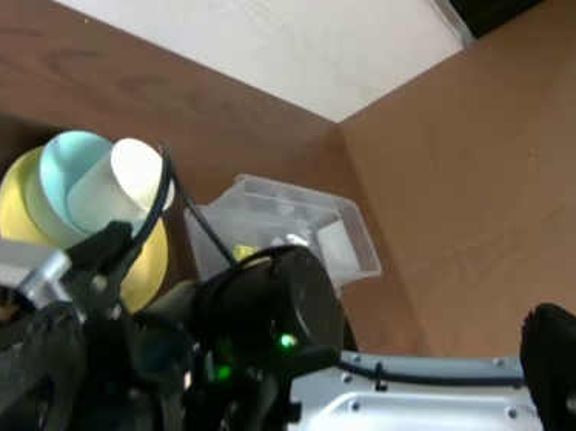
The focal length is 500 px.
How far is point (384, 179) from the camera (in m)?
1.185
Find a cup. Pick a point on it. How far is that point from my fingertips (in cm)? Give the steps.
Where the fingertips would meet: pixel (292, 332), depth ≈ 9.5 cm
Cup: pixel (114, 191), depth ≈ 45.1 cm
Forward = object depth − fingertip depth = 45.1 − 9.5 = 35.6 cm
Right of the fingertips ≈ -16.4 cm
Down from the fingertips ≈ -0.1 cm
Total distance = √(forward² + right² + down²) = √(35.6² + (-16.4)² + (-0.1)²) = 39.2 cm
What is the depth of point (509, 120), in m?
1.063
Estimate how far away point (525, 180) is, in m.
1.022
